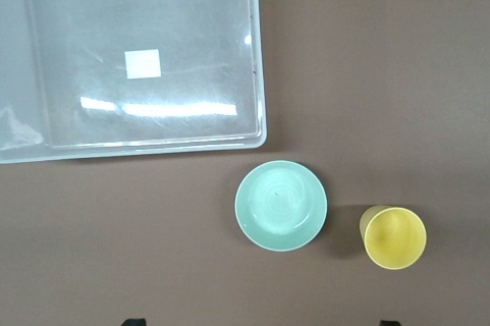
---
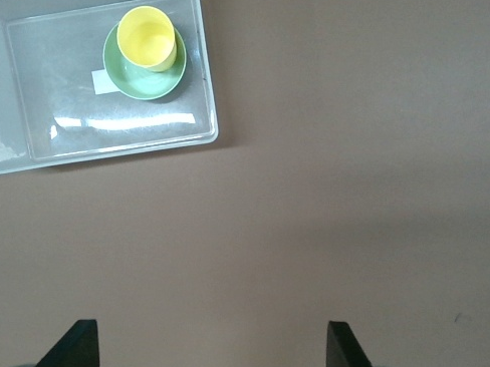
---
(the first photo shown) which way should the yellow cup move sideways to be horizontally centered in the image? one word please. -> left
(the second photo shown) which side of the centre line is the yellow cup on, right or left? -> left
